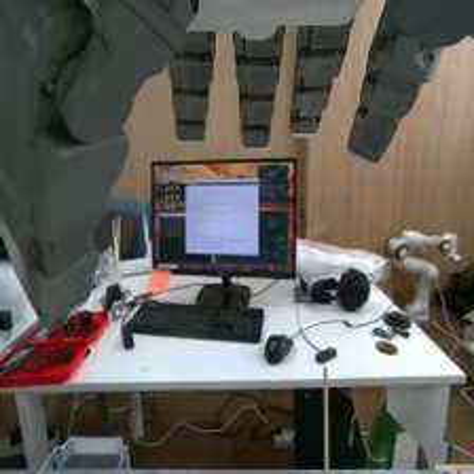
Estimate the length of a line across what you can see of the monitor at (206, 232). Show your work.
Physical size ≈ 52.4 cm
Opposite edges: (153, 232), (295, 232)
Size in pixels = 295 - 153 = 142 px
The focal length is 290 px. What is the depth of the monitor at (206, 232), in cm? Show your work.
Depth = focal length * physical size / size in pixels = 290 * 52.4 / 142 = 107.0 cm
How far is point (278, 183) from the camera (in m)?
1.02
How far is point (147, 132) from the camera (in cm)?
253.0
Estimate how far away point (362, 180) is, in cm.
245.7
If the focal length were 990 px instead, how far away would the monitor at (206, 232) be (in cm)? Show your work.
Depth = focal length * physical size / size in pixels = 990 * 52.4 / 142 = 365.3 cm
